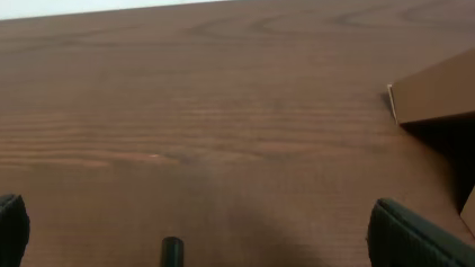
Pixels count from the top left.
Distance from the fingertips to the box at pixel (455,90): 233 millimeters.
